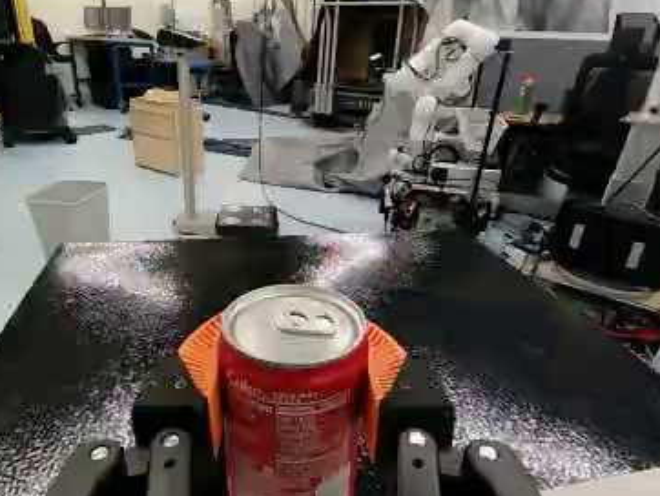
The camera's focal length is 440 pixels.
Of the spot at (562,323) and the spot at (392,141), the one nearer the lens is the spot at (562,323).
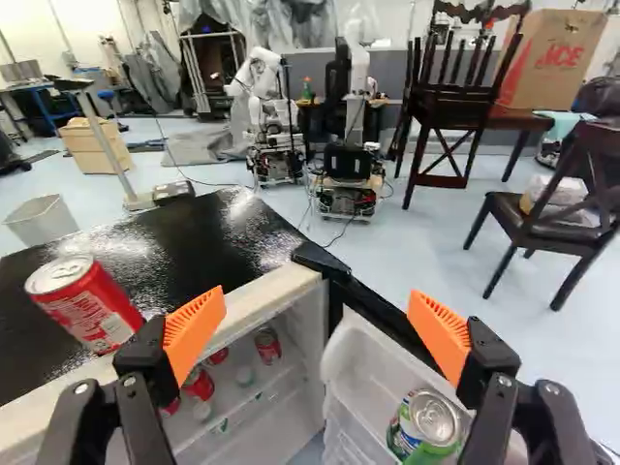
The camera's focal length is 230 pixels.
Of the spot at (287,388) and the spot at (98,53), the one nearer the lens is the spot at (287,388).
